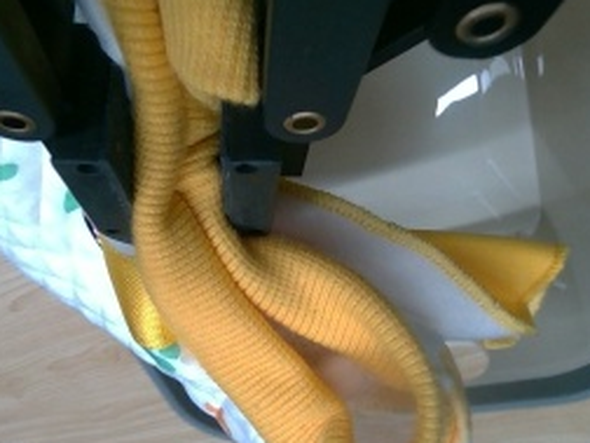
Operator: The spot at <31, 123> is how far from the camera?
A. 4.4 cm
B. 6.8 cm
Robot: B. 6.8 cm
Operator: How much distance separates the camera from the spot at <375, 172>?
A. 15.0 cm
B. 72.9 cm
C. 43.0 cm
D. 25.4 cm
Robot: D. 25.4 cm
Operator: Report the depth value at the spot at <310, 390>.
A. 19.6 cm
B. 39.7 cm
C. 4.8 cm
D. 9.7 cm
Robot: D. 9.7 cm
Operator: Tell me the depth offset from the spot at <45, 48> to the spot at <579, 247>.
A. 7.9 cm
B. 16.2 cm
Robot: B. 16.2 cm
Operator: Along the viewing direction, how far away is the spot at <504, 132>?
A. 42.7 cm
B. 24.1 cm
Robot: B. 24.1 cm
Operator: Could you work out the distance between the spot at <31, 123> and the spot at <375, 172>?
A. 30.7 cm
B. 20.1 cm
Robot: B. 20.1 cm
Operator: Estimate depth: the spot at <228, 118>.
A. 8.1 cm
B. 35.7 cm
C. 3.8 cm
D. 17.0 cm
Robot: A. 8.1 cm
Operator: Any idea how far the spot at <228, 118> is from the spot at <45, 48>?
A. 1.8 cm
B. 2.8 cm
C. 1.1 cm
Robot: B. 2.8 cm
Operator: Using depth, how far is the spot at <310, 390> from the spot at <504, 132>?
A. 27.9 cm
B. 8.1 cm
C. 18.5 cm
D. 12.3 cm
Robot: C. 18.5 cm
